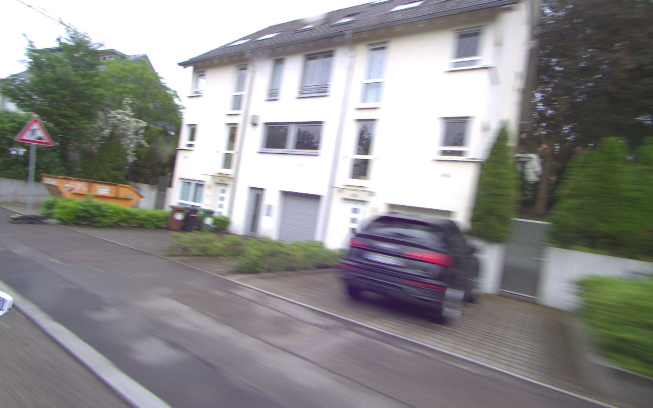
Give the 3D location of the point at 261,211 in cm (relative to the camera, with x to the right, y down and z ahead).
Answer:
(-291, -8, 1464)

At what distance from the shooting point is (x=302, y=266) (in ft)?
26.2

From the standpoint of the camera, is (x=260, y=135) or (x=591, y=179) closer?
(x=591, y=179)

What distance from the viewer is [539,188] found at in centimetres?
2625

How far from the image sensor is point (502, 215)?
9.31 meters

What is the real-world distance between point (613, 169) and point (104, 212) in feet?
47.5

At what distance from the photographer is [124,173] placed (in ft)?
63.7

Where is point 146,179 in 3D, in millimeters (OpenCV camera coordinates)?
(-10733, -1943, 19859)

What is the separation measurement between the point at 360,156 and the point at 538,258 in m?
6.40

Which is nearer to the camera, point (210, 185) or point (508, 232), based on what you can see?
point (508, 232)

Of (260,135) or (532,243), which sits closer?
(532,243)

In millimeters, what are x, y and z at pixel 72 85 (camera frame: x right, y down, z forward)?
(-12352, -5934, 16242)

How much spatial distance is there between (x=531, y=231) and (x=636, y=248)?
7.08 ft

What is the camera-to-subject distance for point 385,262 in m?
4.97

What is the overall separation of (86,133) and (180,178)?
5416mm

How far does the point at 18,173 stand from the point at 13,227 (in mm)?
8560

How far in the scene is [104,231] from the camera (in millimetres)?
10180

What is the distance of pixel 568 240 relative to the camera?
861cm

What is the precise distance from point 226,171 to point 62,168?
9.43m

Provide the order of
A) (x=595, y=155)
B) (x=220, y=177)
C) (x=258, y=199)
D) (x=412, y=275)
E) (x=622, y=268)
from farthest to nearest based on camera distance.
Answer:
(x=220, y=177)
(x=258, y=199)
(x=595, y=155)
(x=622, y=268)
(x=412, y=275)

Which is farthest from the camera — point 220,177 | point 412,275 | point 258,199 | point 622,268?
point 220,177

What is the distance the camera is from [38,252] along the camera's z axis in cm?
633

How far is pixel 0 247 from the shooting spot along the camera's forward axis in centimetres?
630
